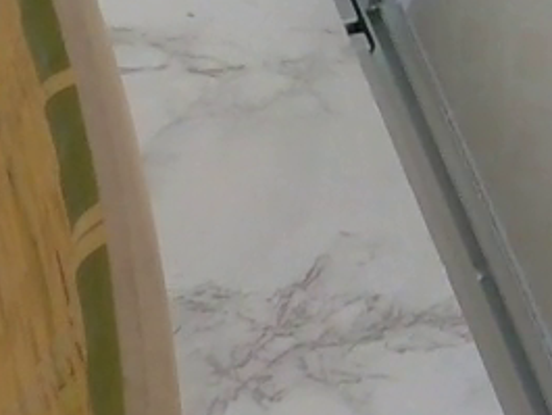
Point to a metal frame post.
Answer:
(492, 272)

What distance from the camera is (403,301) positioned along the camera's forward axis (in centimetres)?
40.3

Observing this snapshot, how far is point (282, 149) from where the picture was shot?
42.5cm

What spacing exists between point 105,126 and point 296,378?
1.043ft

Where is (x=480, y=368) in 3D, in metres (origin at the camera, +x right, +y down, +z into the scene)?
(0.094, 0.075, 0.396)

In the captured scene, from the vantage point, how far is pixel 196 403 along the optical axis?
369 millimetres

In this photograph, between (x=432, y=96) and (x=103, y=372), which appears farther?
(x=432, y=96)

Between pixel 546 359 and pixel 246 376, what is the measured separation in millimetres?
159

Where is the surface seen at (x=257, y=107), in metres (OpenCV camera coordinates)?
(-0.011, -0.051, 0.432)

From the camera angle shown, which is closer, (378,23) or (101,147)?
(101,147)

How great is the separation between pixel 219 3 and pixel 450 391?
0.232 meters

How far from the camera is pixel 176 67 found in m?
0.434

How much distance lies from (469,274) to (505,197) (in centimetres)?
4.4

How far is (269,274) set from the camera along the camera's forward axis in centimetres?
39.8

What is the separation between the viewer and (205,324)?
15.10 inches

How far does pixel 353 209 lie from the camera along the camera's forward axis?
0.418 m

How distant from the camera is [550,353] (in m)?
0.437

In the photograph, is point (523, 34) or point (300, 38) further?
point (300, 38)
